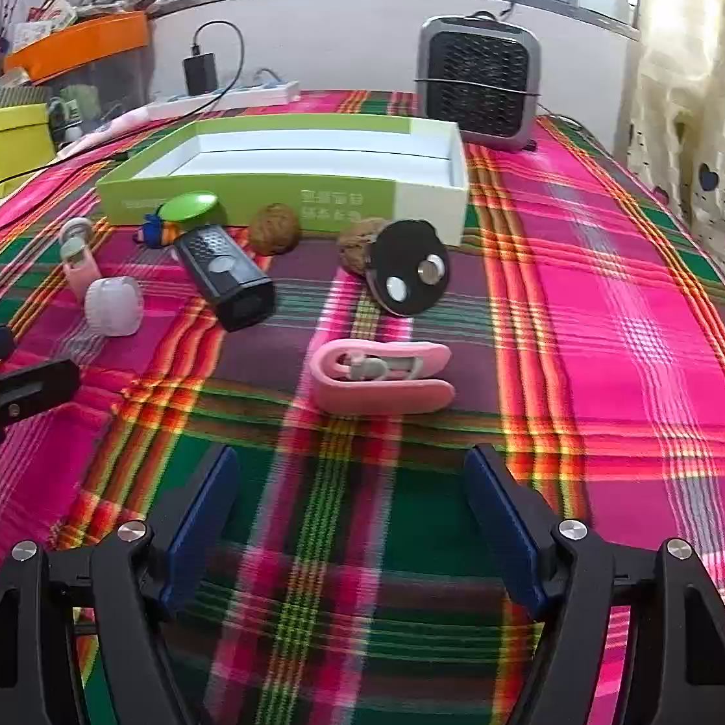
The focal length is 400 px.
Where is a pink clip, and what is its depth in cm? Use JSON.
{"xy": [359, 376], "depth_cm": 13.3}
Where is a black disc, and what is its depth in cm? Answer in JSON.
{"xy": [409, 265], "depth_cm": 16.8}
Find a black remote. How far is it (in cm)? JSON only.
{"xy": [237, 289], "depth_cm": 15.3}
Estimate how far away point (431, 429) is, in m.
0.133
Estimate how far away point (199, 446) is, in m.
0.129
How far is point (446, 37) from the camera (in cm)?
27.2
